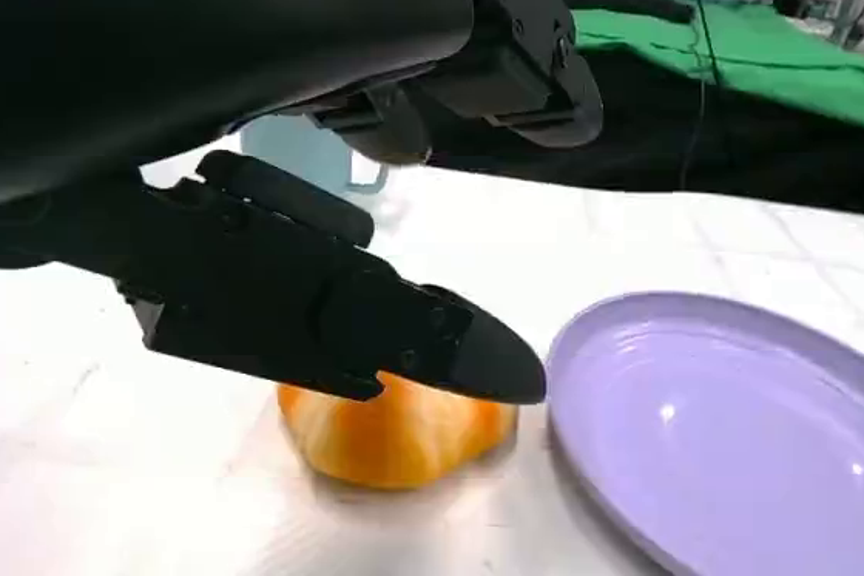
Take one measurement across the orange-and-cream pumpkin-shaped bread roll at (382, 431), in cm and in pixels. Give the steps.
Physical size: about 9.8 cm
Endpoints: (290, 431), (513, 431)
Size in pixels = 513 - 290 = 223 px
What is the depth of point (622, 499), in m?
0.253
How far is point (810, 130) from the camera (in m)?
0.787
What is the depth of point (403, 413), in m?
0.239
